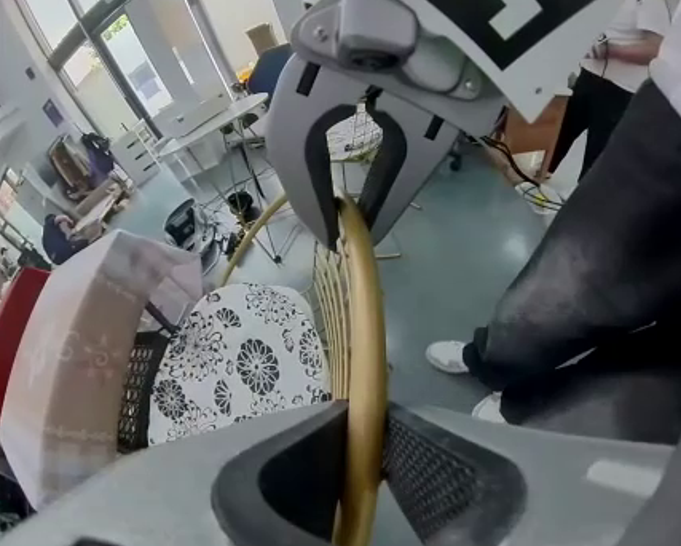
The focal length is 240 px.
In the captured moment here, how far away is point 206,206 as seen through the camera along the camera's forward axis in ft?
6.04

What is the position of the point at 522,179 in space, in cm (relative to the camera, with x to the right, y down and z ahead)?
(103.7, -55.6, 112.4)

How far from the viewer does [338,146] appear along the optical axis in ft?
2.39

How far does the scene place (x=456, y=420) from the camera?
0.08 metres

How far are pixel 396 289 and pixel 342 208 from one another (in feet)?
2.78

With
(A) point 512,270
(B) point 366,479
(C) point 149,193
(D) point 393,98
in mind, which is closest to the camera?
(B) point 366,479

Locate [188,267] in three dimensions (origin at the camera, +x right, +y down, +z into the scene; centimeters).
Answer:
(-43.1, -1.8, 63.5)

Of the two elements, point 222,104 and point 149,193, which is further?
point 149,193

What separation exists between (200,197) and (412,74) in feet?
8.11

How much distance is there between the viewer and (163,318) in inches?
26.35

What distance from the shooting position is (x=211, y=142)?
2255 millimetres

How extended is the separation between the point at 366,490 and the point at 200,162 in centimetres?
304.9

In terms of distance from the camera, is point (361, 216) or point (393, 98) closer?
point (393, 98)

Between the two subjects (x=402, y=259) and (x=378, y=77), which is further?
(x=402, y=259)

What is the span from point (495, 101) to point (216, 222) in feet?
5.97

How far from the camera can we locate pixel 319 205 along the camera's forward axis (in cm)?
14.0

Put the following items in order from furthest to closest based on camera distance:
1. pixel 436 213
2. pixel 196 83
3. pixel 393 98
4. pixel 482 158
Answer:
1. pixel 196 83
2. pixel 482 158
3. pixel 436 213
4. pixel 393 98

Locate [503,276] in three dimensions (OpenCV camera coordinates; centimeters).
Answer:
(66.5, 1.2, 86.0)

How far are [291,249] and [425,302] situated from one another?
2.403 ft

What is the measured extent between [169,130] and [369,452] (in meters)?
1.24

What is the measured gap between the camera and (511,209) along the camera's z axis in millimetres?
1027

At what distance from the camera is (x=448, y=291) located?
89.4cm

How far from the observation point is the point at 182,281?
2.141 ft
